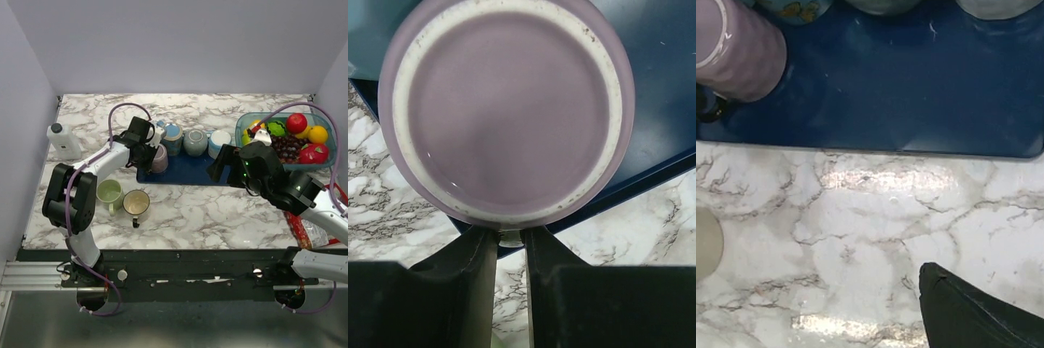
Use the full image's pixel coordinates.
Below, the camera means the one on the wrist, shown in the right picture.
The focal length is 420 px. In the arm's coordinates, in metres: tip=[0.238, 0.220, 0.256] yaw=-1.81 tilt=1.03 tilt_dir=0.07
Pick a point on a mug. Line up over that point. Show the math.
Mug: pixel (725, 42)
Where the gripper would land: (932, 261)
Error right in the picture ≈ -0.147 m
Error up in the picture ≈ 0.189 m
Picture right, in the arm's axes = (cos(yaw), sin(yaw)) = (cos(-1.81), sin(-1.81)) = (-0.237, -0.972)
Picture up, in the arm's axes = (-sin(yaw), cos(yaw)) = (0.972, -0.237)
Move = error right × picture right + error up × picture up = -0.147 × (-0.237, -0.972) + 0.189 × (0.972, -0.237) = (0.219, 0.098) m
Target = tip + move = (0.238, 0.220) + (0.219, 0.098) = (0.457, 0.318) m
Distance to move = √(0.219² + 0.098²) = 0.240 m
Lined up already (within 0.02 m)? 0.240 ≥ 0.02, so no
